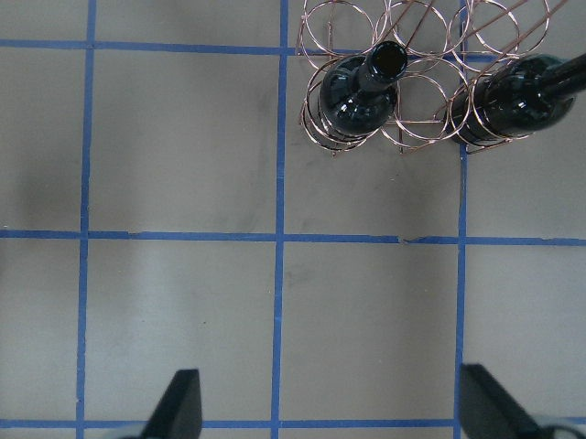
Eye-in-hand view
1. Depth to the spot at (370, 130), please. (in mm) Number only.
393
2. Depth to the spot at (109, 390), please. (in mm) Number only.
529
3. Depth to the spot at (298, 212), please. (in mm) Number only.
539
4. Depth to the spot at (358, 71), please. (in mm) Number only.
328
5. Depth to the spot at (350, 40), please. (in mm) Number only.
541
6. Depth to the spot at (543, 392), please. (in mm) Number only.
554
